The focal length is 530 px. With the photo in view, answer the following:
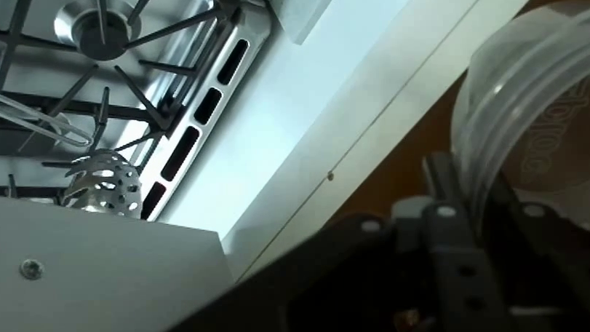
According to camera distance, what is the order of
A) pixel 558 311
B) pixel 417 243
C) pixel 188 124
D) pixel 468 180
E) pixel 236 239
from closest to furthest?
1. pixel 558 311
2. pixel 417 243
3. pixel 468 180
4. pixel 236 239
5. pixel 188 124

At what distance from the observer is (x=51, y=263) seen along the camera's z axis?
0.842 ft

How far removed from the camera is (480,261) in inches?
3.88

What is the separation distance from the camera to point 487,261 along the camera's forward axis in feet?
0.322

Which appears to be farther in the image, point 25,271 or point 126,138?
point 126,138

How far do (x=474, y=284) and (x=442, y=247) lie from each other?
0.014m

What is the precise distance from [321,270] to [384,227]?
0.071 feet

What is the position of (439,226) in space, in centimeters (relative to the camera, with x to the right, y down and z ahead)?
(3.3, 1.4, 11.9)

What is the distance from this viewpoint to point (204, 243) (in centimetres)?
33.9

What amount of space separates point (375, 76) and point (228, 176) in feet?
2.351

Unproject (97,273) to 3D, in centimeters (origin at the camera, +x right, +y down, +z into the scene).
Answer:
(-9.2, 5.0, 27.0)

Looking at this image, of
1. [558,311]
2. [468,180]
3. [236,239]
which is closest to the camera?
[558,311]

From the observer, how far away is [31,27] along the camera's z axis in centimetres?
74.8

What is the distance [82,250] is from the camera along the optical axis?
0.893 feet

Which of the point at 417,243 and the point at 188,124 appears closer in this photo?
the point at 417,243

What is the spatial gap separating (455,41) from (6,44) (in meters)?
0.682

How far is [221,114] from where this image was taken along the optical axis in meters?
0.956

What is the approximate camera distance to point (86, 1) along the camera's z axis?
76.0 cm

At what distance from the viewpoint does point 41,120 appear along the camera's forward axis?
0.851m

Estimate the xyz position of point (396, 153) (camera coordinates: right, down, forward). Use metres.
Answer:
(0.048, -0.006, 0.251)

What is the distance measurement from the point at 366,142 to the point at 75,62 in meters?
0.678

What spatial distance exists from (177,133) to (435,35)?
0.769 m

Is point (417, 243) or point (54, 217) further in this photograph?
point (54, 217)
